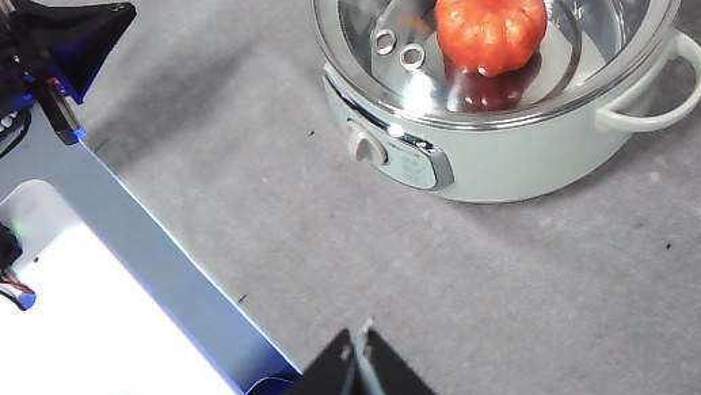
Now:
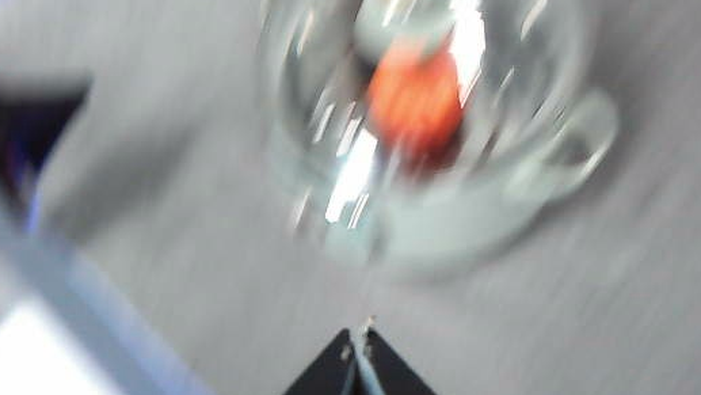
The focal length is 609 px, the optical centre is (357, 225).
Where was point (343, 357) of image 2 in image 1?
on the gripper
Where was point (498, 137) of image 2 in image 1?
[578, 62]
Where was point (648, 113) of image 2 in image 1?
out of view
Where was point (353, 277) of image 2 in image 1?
[409, 211]
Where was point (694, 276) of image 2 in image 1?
out of view
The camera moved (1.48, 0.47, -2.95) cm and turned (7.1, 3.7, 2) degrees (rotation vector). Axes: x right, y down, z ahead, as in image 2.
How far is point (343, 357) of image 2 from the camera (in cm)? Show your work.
Same point in image 1: it moves with the camera, so can't triangulate
Estimated depth ~ 11.2 cm
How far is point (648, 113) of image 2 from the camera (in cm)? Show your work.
Same point in image 1: out of view, so can't triangulate
Estimated depth ~ 54.5 cm
